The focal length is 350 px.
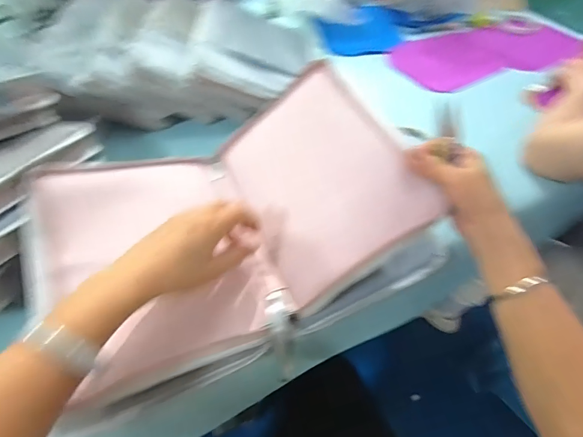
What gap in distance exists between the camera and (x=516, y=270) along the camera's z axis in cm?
33.7

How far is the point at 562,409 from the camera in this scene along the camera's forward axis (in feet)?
0.949

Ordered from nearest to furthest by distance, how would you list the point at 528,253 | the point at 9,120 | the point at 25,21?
1. the point at 528,253
2. the point at 9,120
3. the point at 25,21

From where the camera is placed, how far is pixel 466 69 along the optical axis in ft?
2.526

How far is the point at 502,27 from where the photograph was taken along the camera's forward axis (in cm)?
81.9

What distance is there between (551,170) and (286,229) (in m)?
0.426

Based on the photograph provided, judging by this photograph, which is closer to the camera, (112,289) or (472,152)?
(112,289)

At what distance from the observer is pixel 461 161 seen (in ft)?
1.189

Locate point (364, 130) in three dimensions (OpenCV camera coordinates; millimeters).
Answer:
(87, -104, 414)

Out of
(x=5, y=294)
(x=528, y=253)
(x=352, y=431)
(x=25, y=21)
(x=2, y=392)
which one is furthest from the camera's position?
(x=25, y=21)

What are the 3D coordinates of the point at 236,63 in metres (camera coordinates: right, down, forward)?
(-0.085, -0.244, 0.566)

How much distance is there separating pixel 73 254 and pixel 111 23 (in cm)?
43.2

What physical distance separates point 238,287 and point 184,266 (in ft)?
0.327

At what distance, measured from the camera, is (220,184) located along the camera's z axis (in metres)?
0.510

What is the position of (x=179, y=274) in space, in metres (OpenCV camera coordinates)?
(-0.096, 0.048, 0.315)

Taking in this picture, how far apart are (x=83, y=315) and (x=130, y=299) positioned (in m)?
0.033

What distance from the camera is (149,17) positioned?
650 mm

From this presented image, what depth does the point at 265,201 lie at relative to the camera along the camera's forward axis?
0.456m

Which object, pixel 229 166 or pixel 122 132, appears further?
pixel 122 132

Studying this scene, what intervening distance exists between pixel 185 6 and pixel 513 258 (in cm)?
69.0

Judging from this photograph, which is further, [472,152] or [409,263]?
[409,263]

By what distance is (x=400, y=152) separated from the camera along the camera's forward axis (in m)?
0.378

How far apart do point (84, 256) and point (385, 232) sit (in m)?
0.329
